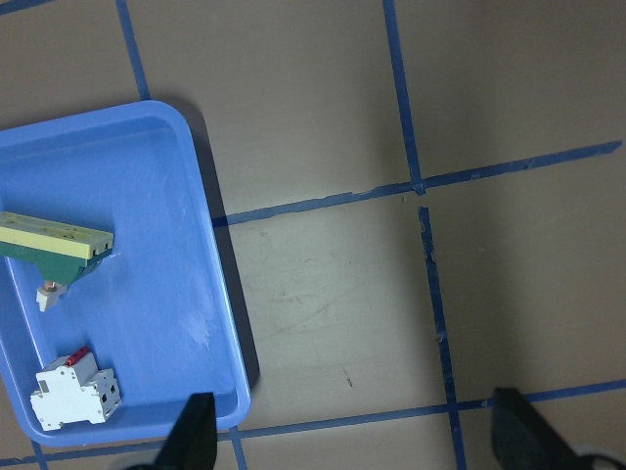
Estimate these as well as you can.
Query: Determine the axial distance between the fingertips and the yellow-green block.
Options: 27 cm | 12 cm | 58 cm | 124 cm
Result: 27 cm
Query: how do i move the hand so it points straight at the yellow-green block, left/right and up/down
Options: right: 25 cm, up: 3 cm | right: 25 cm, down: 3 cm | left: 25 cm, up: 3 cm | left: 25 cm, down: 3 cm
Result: left: 25 cm, up: 3 cm
